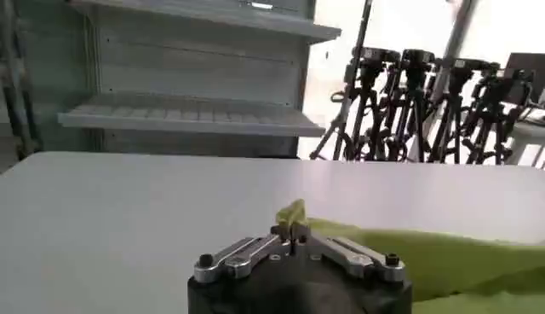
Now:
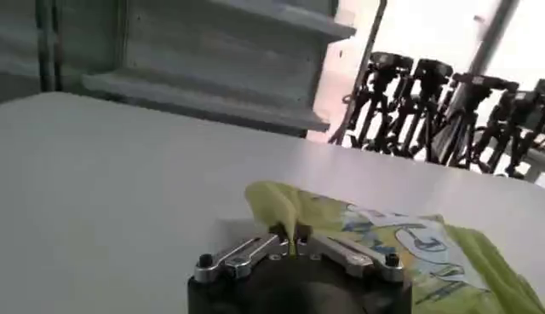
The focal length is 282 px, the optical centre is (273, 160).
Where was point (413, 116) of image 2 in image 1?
[402, 107]
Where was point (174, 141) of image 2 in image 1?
[188, 196]
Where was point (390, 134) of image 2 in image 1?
[383, 128]
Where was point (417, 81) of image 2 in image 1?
[403, 72]
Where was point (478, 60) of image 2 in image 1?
[453, 39]
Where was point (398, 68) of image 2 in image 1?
[383, 62]
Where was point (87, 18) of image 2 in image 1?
[51, 47]
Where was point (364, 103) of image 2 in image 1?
[353, 100]
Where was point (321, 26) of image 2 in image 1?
[303, 30]
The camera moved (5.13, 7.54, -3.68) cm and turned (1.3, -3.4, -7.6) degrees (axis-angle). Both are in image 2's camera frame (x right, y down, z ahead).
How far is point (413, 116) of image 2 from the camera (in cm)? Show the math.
Match in image 1: (402, 107)
Lens distortion: small
With the camera's turn undone = (402, 107) rotated by (-1.3, 3.4, 7.6) degrees = (428, 131)
Shift in x = 428 - 413 = 15 px
Pixels from centre = 428 - 273 = 155 px
Depth = (focal length × move right - pixels from centre × move ahead) / shift = (282 × 5.13 - 155 × (-3.68)) / 15 = (1446.66 - (-570.4)) / 15 = 2017.06 / 15 = 134.5 cm
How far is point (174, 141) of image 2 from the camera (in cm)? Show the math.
Match in image 1: (188, 196)
Lens distortion: small
With the camera's turn undone = (188, 196) rotated by (-1.3, 3.4, 7.6) degrees = (201, 192)
Shift in y = 192 - 141 = 51 px
Pixels from centre = 192 - 160 = 32 px
Depth = (focal length × move down - pixels from centre × move ahead) / shift = (282 × 7.54 - 32 × (-3.68)) / 51 = (2126.28 - (-117.76)) / 51 = 2244.04 / 51 = 44.0 cm
